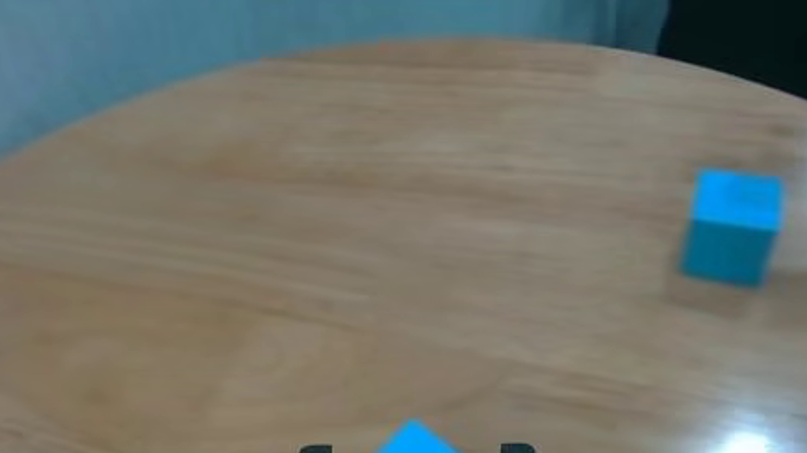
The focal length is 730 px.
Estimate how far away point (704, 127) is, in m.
0.351
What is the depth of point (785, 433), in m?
0.238
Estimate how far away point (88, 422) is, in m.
0.283
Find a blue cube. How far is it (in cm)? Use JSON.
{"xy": [739, 205], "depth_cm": 27.0}
